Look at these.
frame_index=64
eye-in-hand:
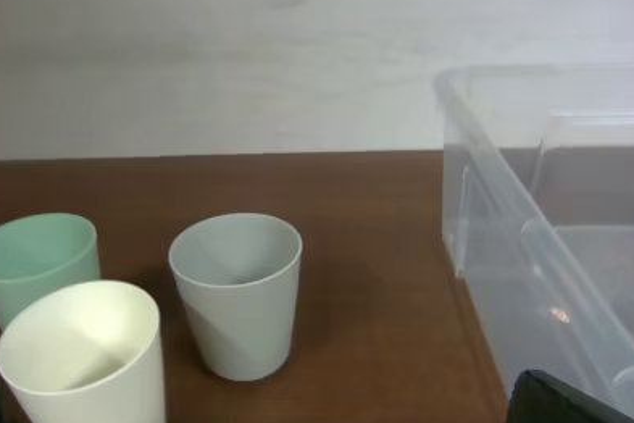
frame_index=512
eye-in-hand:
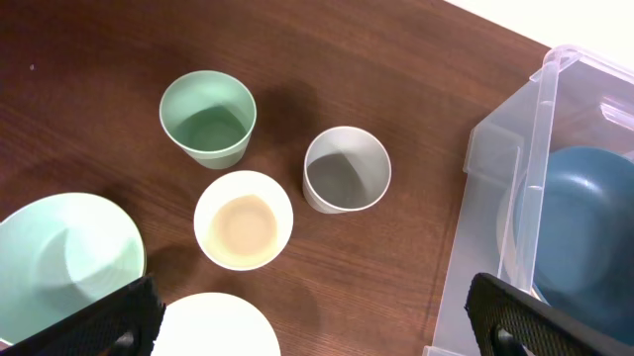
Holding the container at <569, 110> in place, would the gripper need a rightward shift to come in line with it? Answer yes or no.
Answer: yes
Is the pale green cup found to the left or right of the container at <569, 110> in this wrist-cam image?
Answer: left
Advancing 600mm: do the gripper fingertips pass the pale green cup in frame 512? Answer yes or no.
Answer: yes
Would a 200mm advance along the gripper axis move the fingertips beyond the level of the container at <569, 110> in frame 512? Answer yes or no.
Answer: no
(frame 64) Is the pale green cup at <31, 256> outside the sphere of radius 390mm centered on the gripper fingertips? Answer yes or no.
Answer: no
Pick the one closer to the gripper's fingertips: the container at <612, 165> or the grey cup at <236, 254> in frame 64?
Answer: the grey cup
